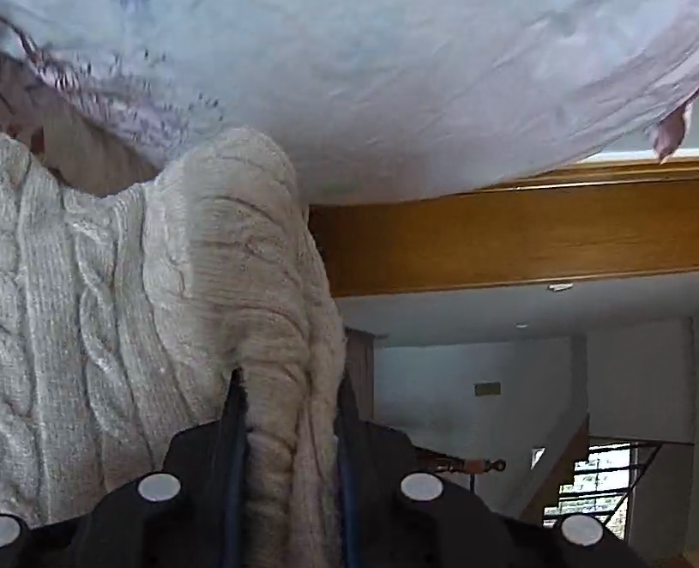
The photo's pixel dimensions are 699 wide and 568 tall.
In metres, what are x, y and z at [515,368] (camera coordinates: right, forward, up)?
(1.335, 4.052, -0.679)

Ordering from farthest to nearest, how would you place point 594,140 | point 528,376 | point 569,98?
point 528,376, point 594,140, point 569,98

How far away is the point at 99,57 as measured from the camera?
0.140 metres

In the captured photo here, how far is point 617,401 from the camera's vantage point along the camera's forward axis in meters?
3.727

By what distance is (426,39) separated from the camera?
14.0 cm

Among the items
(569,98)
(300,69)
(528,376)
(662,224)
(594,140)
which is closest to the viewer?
(300,69)

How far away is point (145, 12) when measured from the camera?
4.69 inches

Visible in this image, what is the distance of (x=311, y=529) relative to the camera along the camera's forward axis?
93mm

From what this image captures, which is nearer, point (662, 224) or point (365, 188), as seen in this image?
point (365, 188)

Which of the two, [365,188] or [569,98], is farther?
[365,188]

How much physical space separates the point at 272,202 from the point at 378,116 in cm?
6.5

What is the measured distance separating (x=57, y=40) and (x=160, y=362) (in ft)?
0.344

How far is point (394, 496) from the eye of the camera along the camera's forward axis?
8.1 cm

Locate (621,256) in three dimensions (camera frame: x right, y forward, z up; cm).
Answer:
(83.7, 146.2, 7.3)

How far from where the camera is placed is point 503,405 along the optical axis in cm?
404.8

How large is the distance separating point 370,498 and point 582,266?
1.588 metres

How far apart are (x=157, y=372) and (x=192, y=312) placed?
0.016m

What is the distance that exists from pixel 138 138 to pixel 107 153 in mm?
34

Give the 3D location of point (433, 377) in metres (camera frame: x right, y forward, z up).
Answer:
(0.675, 4.118, -0.739)

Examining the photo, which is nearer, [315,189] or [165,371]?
[165,371]

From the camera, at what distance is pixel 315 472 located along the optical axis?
0.330 ft

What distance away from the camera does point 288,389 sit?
0.361 feet

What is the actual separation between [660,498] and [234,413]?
4.379 meters
